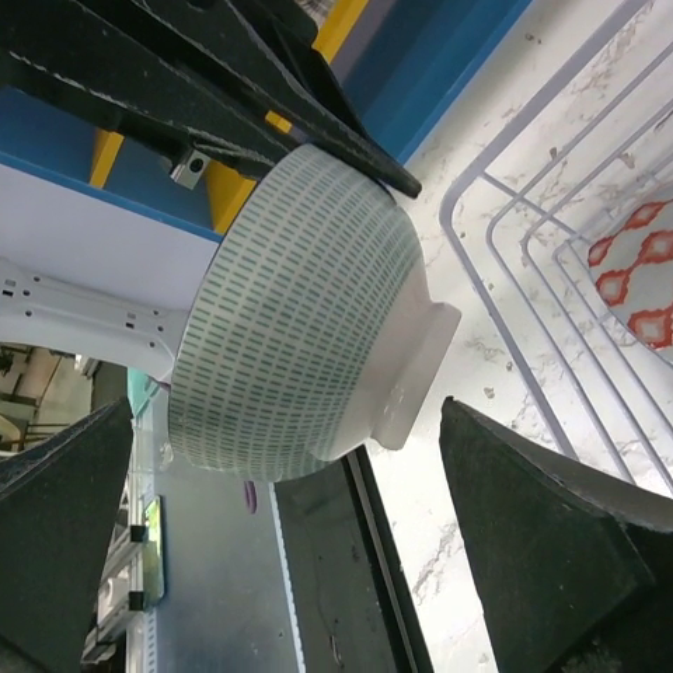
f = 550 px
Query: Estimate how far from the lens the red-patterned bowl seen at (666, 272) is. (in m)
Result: 0.202
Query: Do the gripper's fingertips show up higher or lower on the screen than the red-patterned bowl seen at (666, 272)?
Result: lower
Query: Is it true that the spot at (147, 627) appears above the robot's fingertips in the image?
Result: no
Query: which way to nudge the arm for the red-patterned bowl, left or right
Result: right
